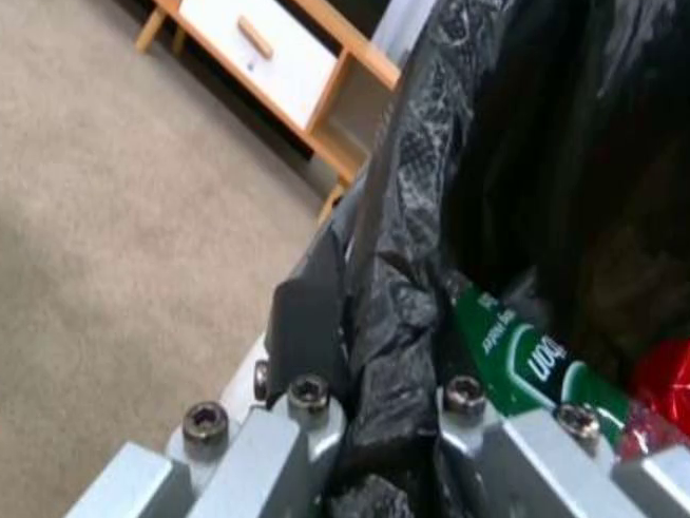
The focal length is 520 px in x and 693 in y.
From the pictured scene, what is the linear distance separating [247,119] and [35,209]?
0.948m

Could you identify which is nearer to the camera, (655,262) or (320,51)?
(655,262)

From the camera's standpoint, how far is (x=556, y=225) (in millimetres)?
202

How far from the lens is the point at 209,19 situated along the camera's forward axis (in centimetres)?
147.2

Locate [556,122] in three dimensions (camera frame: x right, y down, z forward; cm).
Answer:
(7.2, -3.5, 18.1)

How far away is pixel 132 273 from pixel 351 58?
2.885 ft

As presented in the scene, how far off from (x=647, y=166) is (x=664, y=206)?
19 mm

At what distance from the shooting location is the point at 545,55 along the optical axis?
160 mm

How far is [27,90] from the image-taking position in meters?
1.058

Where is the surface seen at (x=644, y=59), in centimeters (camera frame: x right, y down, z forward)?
(9.4, -4.7, 16.8)

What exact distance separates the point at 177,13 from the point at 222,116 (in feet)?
0.872

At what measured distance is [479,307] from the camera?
170 mm

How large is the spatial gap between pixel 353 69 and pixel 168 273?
0.891m

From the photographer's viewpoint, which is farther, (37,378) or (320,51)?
(320,51)

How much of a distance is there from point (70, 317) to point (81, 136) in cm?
43.9

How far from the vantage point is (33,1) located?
132.4 cm

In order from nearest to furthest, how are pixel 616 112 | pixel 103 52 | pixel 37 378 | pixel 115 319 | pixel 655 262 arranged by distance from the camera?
pixel 616 112 < pixel 655 262 < pixel 37 378 < pixel 115 319 < pixel 103 52

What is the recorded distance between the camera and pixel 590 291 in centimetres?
22.2

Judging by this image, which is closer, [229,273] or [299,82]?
[229,273]

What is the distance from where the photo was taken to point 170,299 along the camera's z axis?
932mm

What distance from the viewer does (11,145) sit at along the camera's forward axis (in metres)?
0.918

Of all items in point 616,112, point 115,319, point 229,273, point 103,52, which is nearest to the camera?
point 616,112

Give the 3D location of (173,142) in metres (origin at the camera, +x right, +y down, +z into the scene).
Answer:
(-0.451, -0.229, 1.322)
